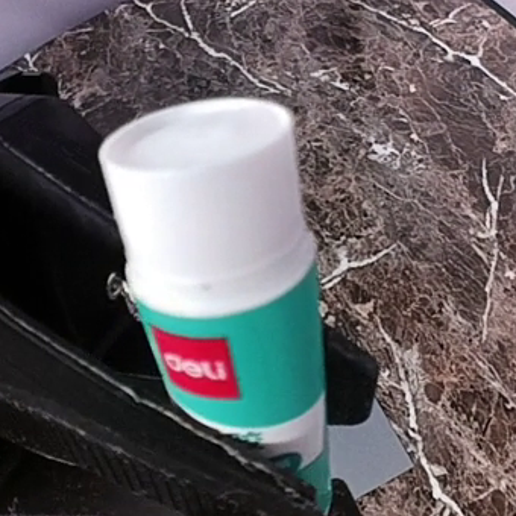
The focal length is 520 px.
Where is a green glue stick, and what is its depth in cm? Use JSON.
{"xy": [202, 175], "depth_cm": 4.4}
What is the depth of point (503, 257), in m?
0.405
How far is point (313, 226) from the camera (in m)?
0.440
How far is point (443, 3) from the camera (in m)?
0.552
